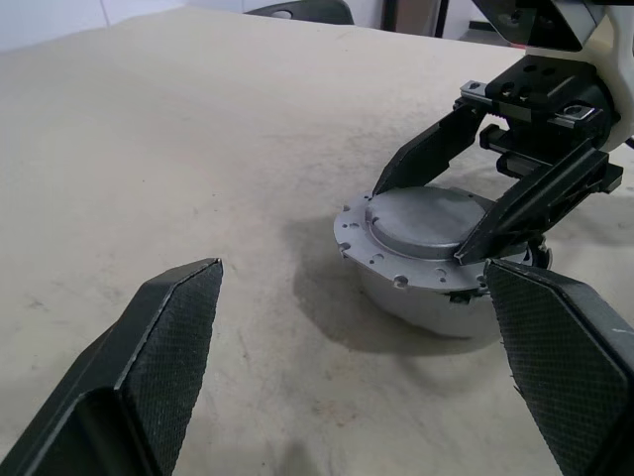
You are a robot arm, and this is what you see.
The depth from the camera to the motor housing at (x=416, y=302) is 17 centimetres.
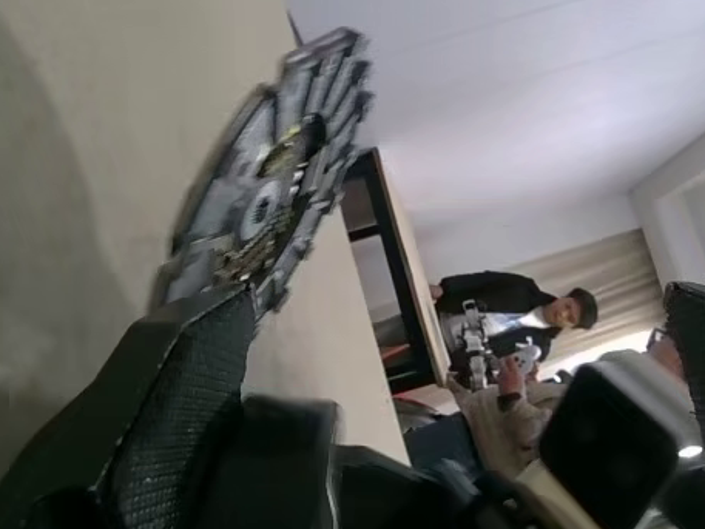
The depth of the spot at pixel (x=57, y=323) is 15 centimetres.
